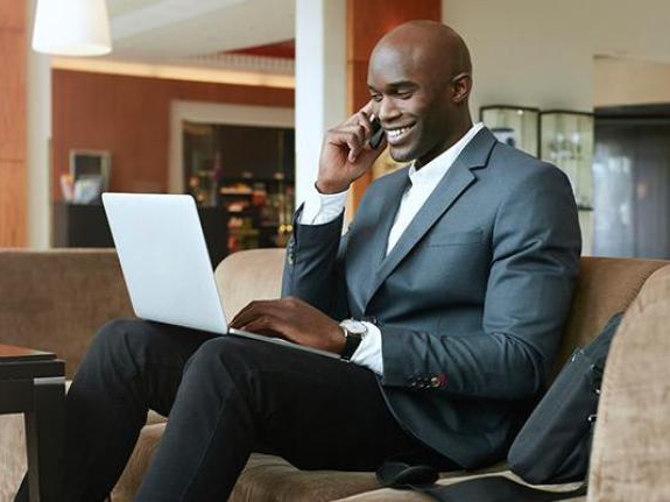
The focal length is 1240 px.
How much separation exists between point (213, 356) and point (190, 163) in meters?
13.7

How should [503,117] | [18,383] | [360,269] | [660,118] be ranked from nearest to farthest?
[18,383], [360,269], [503,117], [660,118]

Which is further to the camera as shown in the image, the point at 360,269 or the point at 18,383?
the point at 360,269

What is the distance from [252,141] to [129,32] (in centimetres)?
367

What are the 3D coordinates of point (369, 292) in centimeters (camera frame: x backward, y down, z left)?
(-241, 8, -7)

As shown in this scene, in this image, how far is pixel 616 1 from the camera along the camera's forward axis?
30.8 feet

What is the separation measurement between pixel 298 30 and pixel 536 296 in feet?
21.4

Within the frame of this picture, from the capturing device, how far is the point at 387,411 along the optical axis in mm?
2210

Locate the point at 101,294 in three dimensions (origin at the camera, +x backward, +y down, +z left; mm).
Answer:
(-4575, 159, 861)

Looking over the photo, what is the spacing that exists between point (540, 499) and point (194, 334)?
2.78ft

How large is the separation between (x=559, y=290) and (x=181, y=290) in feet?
2.23

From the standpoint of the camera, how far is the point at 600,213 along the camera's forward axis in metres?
13.1

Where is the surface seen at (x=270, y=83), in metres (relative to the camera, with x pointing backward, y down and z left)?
(-16.27, -2.21, 0.84)

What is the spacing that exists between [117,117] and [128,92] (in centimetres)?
35

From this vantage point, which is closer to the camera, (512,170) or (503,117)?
(512,170)

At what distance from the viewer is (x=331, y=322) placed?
2156 mm

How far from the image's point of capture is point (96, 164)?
14754 mm

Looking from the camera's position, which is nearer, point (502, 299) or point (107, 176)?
point (502, 299)

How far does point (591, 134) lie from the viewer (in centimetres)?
940

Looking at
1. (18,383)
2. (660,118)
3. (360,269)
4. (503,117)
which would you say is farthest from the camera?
(660,118)

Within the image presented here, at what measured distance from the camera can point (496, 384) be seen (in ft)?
6.99

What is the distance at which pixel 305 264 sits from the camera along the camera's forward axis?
101 inches

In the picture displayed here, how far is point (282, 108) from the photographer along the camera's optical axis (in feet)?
53.4
